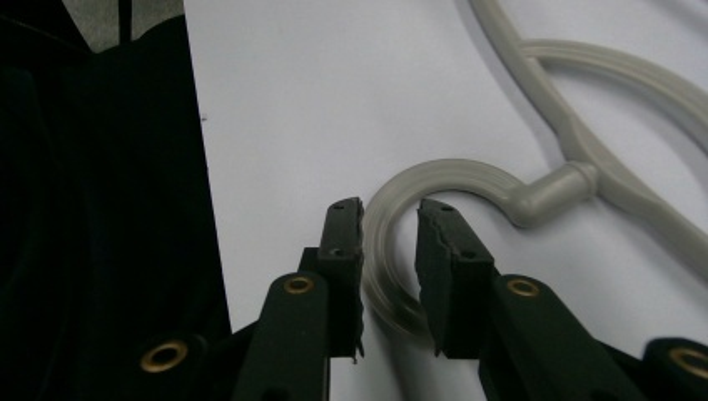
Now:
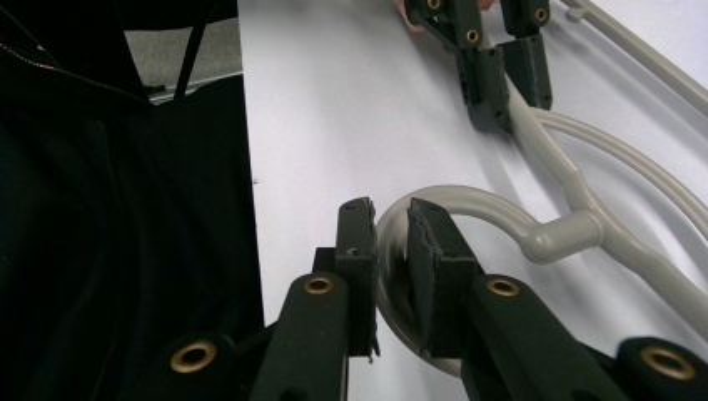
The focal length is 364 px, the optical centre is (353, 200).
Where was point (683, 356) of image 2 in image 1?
on the gripper
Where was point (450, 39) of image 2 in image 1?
moved
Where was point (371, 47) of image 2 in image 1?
out of view
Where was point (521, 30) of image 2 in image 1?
moved
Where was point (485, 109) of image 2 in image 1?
moved
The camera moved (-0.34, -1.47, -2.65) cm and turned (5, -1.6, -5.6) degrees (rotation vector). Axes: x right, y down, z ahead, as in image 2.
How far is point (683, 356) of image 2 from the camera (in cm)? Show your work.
Match in image 1: it moves with the camera, so can't triangulate
Depth ≈ 5.3 cm
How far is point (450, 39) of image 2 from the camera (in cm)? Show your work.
Match in image 1: it moved, so can't triangulate
Depth ≈ 17.3 cm
